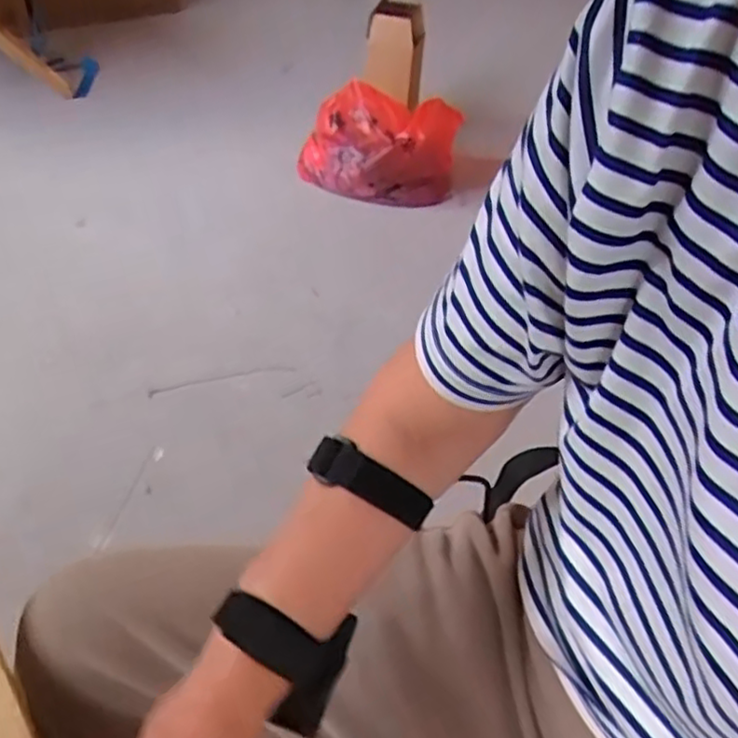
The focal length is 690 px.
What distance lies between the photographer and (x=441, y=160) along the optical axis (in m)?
1.64

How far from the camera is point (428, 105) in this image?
1.71 m

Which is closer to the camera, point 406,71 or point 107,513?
point 107,513

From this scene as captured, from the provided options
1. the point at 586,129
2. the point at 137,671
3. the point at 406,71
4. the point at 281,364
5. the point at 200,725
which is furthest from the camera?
the point at 406,71

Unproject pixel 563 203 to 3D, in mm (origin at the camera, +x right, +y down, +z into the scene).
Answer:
(73, -62, 258)

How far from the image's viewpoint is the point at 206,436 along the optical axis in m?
1.23

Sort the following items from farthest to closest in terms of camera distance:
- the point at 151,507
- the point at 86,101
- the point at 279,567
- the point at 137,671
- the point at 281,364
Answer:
the point at 86,101 > the point at 281,364 > the point at 151,507 > the point at 137,671 > the point at 279,567

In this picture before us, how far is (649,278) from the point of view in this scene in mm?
254

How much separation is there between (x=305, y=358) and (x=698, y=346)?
45.29 inches

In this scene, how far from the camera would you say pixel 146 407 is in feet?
4.11

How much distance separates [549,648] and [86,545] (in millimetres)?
956

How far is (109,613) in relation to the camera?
46.8 cm

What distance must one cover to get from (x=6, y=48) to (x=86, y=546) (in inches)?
73.53

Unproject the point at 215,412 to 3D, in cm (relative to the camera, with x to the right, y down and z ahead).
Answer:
(-28.1, 7.9, 126.3)

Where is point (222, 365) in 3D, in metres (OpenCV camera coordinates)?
(-0.280, -0.006, 1.317)

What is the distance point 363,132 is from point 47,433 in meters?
1.00

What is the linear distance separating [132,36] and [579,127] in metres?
2.67

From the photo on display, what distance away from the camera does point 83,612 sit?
46.7cm

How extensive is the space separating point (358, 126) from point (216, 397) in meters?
0.79

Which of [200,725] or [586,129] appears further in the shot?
[200,725]

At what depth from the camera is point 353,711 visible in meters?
0.41

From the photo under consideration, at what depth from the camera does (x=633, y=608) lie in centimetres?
29.0

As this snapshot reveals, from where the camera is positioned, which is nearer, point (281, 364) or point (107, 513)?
point (107, 513)
